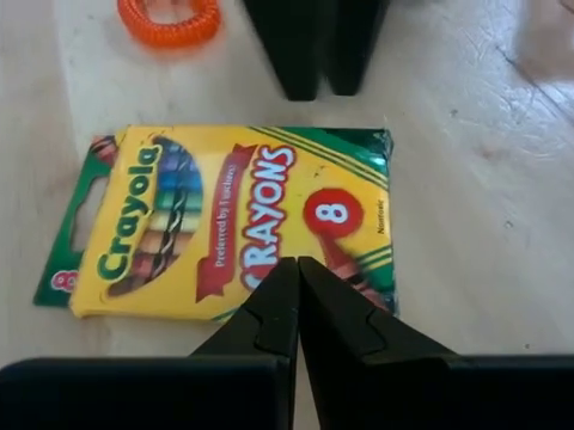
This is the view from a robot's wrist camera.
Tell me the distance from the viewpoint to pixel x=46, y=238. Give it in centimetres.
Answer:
13.7 cm.
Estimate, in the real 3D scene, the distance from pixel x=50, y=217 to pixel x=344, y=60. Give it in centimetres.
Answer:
Straight line: 12.7 cm.
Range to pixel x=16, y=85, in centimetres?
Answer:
The camera is 17.6 cm from pixel x=16, y=85.
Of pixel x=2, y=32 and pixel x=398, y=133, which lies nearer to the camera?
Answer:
pixel x=398, y=133
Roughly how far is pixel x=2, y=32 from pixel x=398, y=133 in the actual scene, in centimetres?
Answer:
About 20.9 cm apart.
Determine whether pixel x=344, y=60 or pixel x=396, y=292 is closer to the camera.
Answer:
Pixel x=396, y=292, by the look of it.
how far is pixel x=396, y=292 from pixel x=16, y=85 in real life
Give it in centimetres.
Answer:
I get 19.1 cm.
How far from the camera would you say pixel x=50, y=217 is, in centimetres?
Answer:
Depth: 14.1 cm.
